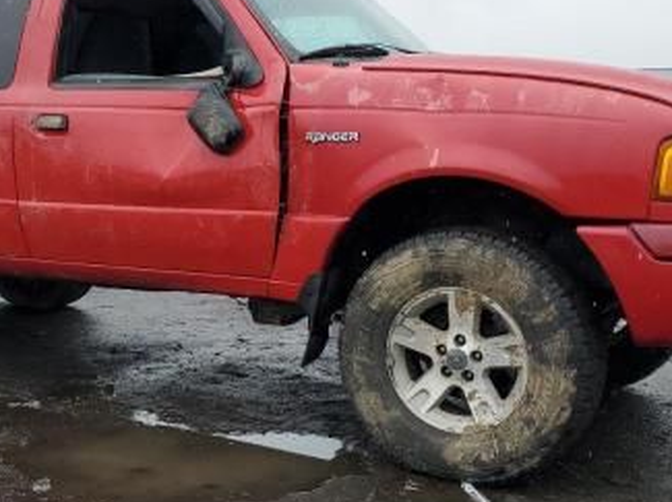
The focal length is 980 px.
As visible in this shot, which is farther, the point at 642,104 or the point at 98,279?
the point at 98,279

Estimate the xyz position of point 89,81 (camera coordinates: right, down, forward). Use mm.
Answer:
(-1077, -741, 4293)

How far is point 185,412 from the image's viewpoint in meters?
4.41

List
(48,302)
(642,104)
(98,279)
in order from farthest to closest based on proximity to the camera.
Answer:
(48,302) > (98,279) > (642,104)

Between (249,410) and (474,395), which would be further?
(249,410)

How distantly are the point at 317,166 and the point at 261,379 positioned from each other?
66.9 inches

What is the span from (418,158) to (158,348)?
2.75 m

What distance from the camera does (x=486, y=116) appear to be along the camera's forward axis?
338cm

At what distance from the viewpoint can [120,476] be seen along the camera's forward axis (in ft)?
11.6

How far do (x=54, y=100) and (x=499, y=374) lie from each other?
7.35 ft

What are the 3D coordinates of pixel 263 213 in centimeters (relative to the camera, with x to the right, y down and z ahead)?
(-28, -14, 380)

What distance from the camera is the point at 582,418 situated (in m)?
3.37

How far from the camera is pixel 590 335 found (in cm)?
338

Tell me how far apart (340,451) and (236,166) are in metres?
1.19

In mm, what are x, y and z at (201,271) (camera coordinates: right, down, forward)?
(-550, 85, 3999)

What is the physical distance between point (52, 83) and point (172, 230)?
3.13 feet

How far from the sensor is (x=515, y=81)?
340cm

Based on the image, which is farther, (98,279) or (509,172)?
(98,279)

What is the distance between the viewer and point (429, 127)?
3.46 m

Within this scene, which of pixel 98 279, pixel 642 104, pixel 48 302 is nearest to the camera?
pixel 642 104

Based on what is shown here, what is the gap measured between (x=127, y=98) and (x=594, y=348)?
2.12m

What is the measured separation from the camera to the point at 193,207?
3.94m

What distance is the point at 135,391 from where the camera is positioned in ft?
15.5
